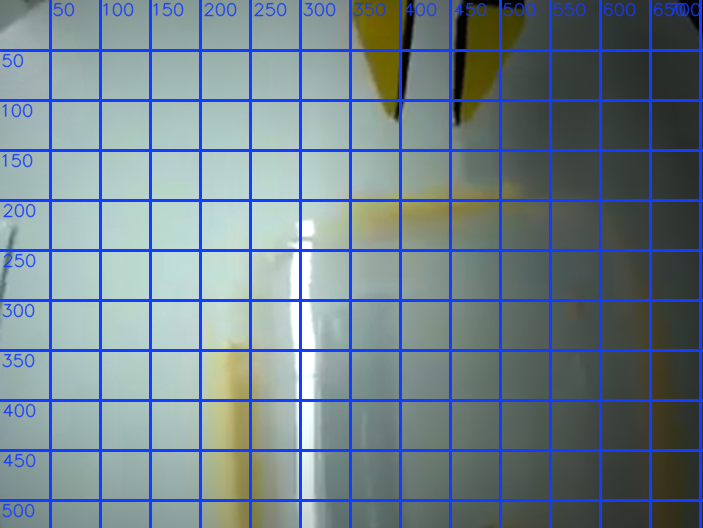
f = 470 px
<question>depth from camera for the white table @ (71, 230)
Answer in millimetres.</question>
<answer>Looks like 305 mm.</answer>
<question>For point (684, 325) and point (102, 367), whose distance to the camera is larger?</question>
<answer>Probably point (102, 367).</answer>
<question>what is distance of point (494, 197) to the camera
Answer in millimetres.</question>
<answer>The depth is 231 mm.</answer>
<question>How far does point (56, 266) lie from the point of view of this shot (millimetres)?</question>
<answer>Depth: 298 mm.</answer>
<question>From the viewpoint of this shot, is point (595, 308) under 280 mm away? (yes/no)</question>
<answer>Yes</answer>
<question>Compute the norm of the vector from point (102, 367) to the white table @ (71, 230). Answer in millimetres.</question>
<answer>Just about 115 mm.</answer>
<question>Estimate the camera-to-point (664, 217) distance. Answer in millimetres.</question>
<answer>206 mm.</answer>
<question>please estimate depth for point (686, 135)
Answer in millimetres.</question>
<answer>Roughly 220 mm from the viewpoint.</answer>
